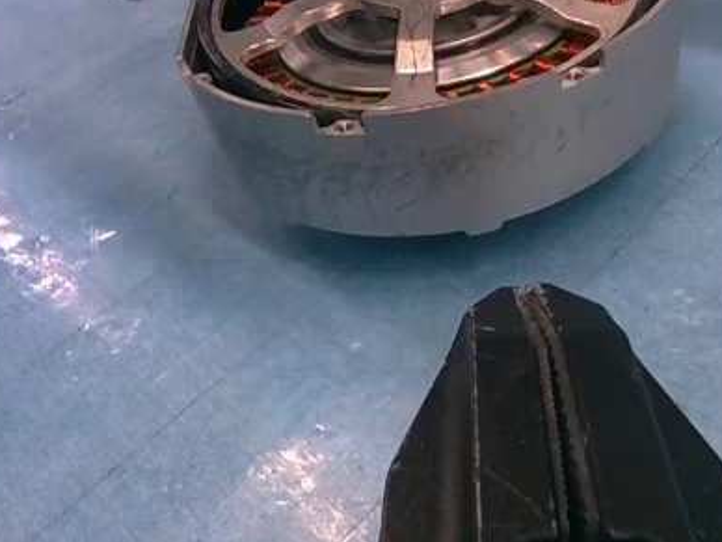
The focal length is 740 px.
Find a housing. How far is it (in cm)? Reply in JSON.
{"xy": [430, 162], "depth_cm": 12.1}
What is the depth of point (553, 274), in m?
0.14
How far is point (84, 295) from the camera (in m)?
0.15
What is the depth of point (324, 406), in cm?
12.0
